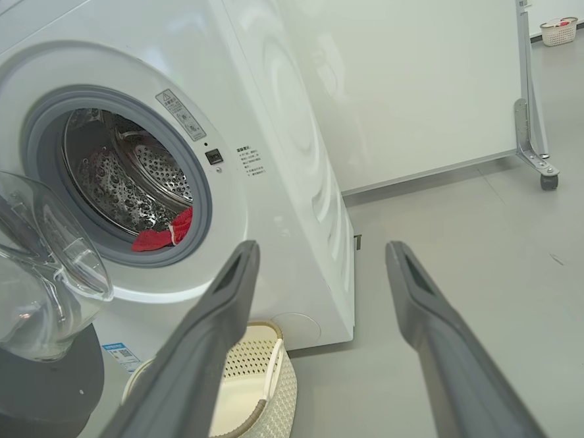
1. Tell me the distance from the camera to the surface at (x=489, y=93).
916 mm.
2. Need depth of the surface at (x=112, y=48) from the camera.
436 mm.
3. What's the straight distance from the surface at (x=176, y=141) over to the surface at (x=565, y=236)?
814 mm.
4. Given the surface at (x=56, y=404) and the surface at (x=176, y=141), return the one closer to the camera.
The surface at (x=56, y=404).
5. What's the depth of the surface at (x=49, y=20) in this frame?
430 mm.
